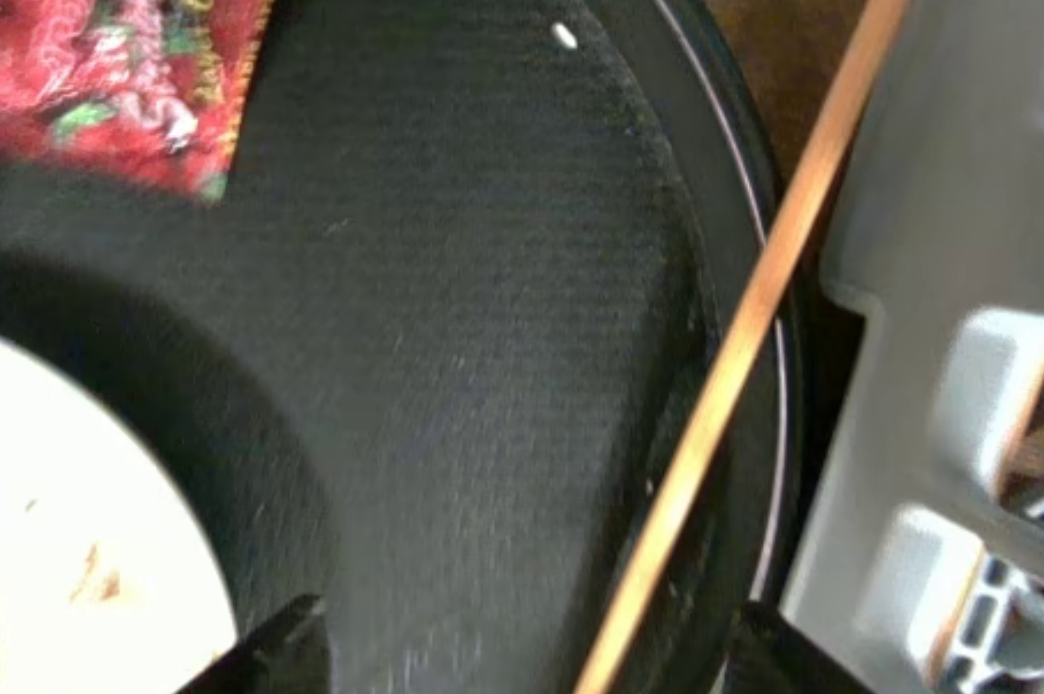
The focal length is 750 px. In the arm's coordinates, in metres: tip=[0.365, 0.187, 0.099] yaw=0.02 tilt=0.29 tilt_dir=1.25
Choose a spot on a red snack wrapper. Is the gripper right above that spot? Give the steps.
Red snack wrapper: at (118, 33)
Where the gripper would land: (480, 432)
Error right in the image ≈ -0.075 m
Error up in the image ≈ 0.094 m
Image right, in the arm's axes = (cos(yaw), sin(yaw)) = (cos(0.02), sin(0.02)) = (1.000, 0.020)
Image up, in the arm's axes = (-sin(yaw), cos(yaw)) = (-0.020, 1.000)
Move = error right × image right + error up × image up = -0.075 × (1.000, 0.020) + 0.094 × (-0.020, 1.000) = (-0.077, 0.092) m
New position = tip + move = (0.365, 0.187) + (-0.077, 0.092) = (0.288, 0.279) m
Length of the move = √((-0.077)² + 0.092²) = 0.120 m
Lined up (within 0.02 m)? 0.120 ≥ 0.02, so no
